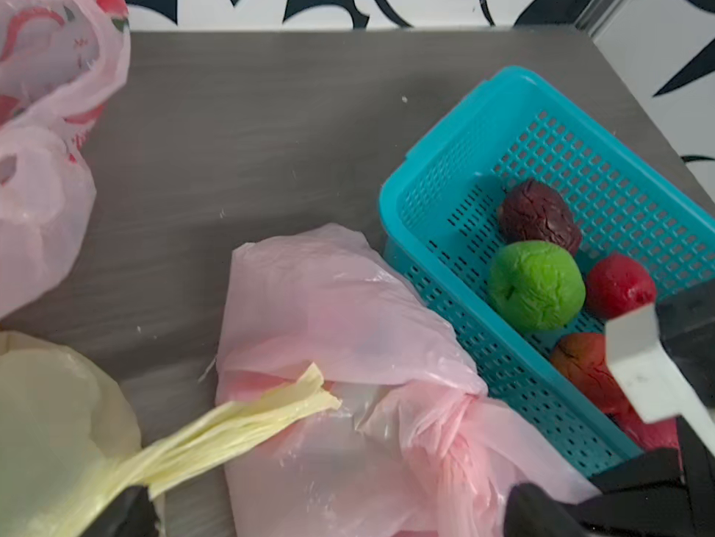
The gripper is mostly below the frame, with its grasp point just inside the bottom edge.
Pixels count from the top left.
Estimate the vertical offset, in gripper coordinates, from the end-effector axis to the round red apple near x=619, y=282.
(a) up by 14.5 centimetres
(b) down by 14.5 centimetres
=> b
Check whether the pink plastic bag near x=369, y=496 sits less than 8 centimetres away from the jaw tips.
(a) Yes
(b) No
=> b
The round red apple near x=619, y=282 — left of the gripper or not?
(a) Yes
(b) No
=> b
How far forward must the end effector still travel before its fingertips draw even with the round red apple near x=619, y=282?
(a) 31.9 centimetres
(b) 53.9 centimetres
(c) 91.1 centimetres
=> a
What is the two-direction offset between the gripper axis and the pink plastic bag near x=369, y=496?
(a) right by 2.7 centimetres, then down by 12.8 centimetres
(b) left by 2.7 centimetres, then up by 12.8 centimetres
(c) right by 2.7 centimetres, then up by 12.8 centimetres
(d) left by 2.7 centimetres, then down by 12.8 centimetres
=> a
